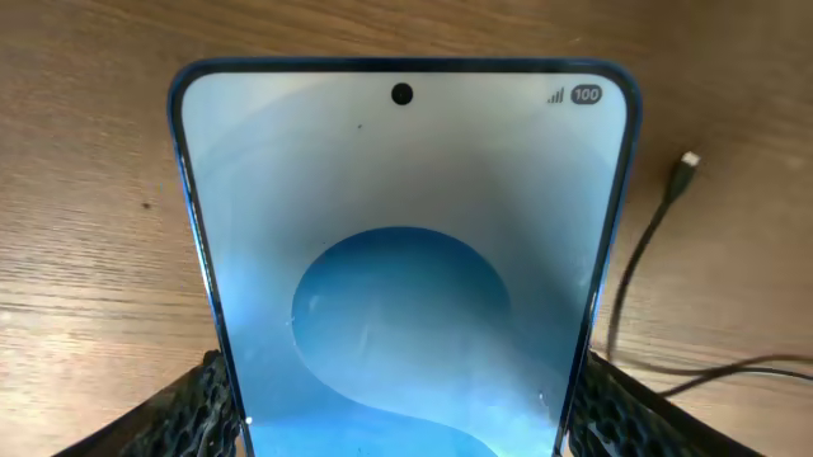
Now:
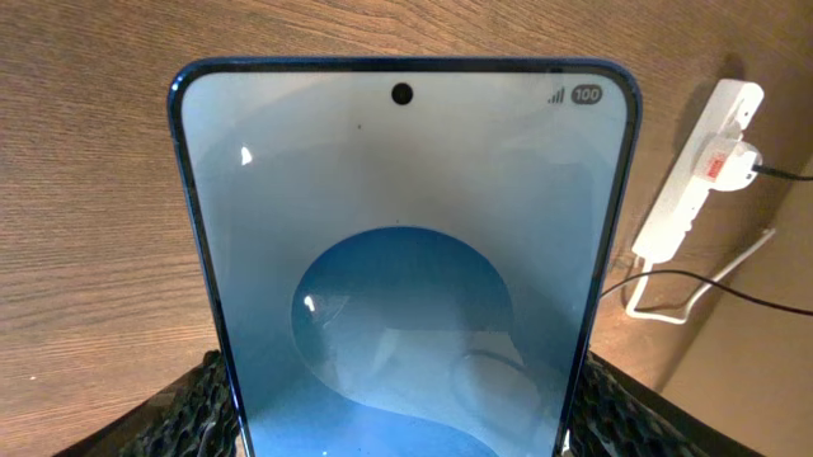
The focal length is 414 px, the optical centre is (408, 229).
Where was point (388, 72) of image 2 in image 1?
moved
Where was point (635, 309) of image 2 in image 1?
out of view
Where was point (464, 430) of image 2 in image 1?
moved
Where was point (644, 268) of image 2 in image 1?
out of view
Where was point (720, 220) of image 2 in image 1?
out of view
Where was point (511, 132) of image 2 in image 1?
moved
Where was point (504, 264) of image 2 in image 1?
moved
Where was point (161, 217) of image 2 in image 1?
hidden
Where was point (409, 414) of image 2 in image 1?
moved
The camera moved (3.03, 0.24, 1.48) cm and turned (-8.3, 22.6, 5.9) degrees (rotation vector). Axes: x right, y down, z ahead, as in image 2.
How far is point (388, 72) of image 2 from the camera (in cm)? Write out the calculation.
Same point in image 1: it moved, so can't triangulate
Estimated depth: about 6.3 cm
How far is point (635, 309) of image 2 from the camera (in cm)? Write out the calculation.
Same point in image 1: out of view, so can't triangulate
Estimated depth: about 56.7 cm
